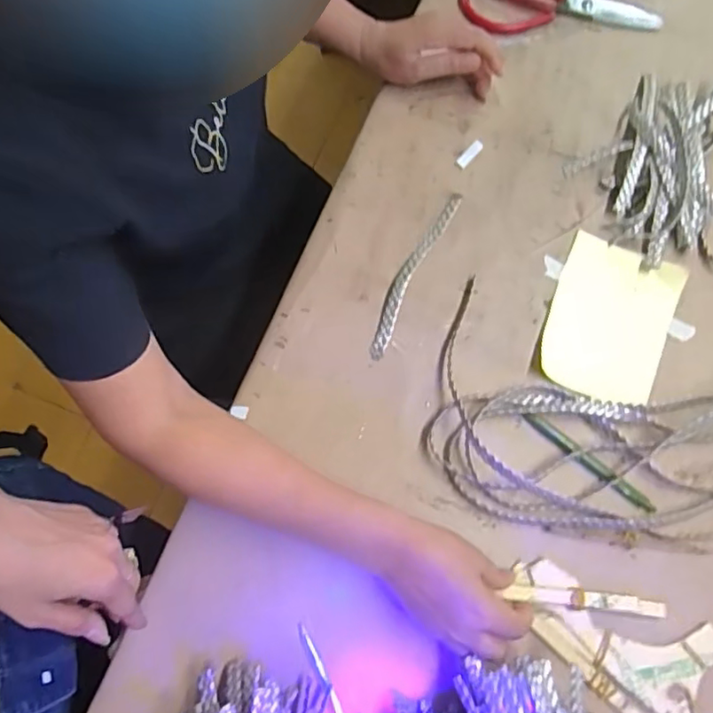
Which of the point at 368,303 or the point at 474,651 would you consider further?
the point at 368,303

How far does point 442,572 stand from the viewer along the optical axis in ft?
1.41

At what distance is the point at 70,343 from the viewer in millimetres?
376

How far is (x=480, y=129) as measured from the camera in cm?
62.4

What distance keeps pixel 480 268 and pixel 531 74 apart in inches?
8.91

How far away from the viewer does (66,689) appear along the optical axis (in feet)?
1.42

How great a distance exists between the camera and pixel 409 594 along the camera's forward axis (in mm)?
443

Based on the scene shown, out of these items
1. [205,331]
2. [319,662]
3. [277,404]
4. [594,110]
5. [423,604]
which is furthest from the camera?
[205,331]

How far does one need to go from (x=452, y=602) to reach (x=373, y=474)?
137 mm

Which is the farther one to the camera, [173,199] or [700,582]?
[700,582]

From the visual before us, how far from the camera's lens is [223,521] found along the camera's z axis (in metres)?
0.51

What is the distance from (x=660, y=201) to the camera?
589mm

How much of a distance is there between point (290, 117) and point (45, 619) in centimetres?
120.9

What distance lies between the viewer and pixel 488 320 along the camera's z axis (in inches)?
22.58

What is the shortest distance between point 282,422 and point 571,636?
305mm

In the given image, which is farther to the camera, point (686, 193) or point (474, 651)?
point (686, 193)

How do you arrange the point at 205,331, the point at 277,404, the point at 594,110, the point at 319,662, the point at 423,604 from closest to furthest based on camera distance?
the point at 423,604 → the point at 319,662 → the point at 277,404 → the point at 594,110 → the point at 205,331

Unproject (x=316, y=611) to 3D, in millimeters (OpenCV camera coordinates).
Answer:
(-34, 216, 497)

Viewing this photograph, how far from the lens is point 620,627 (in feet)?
1.64

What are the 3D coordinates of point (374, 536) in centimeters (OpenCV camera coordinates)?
(1.3, 13.6, 44.4)

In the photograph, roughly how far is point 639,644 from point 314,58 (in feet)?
4.39

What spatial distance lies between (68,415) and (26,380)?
139mm

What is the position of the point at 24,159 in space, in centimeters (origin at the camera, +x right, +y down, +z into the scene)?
(-17.9, -10.6, 31.5)
